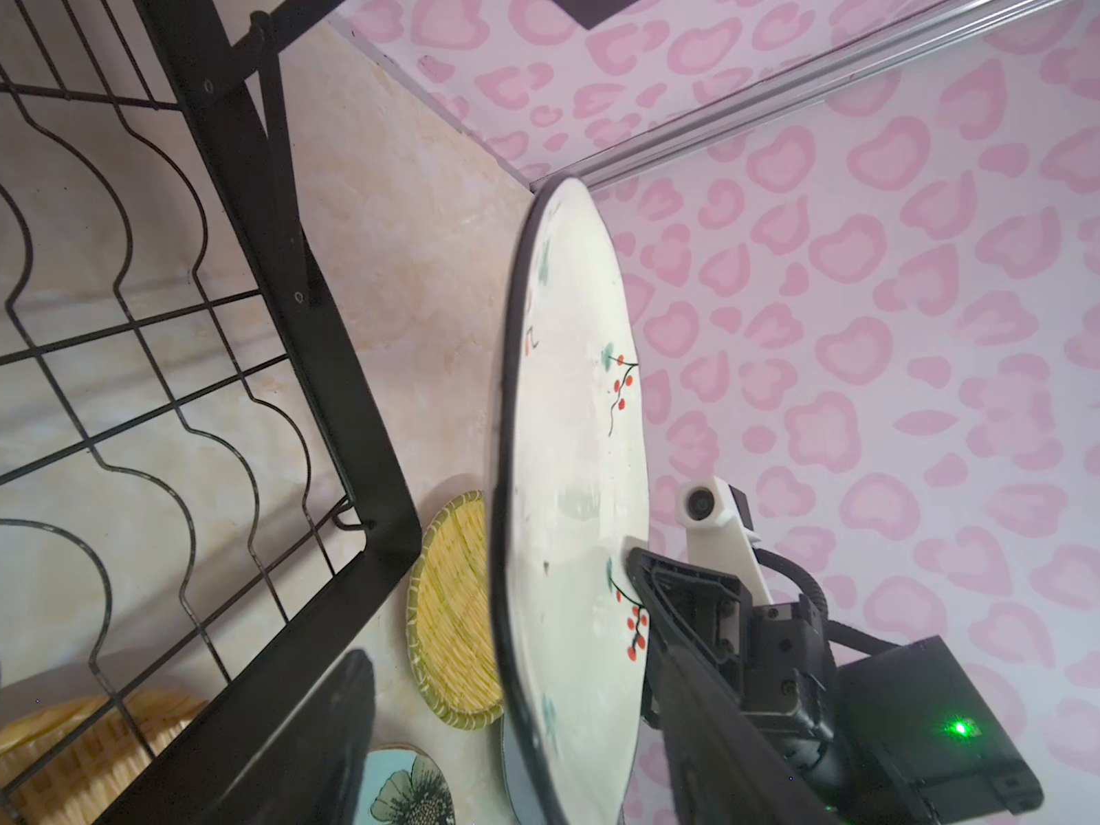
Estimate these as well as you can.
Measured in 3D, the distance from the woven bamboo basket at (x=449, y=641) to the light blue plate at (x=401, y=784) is 9.2 centimetres.
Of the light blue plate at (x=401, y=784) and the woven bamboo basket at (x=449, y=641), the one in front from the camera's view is the light blue plate.
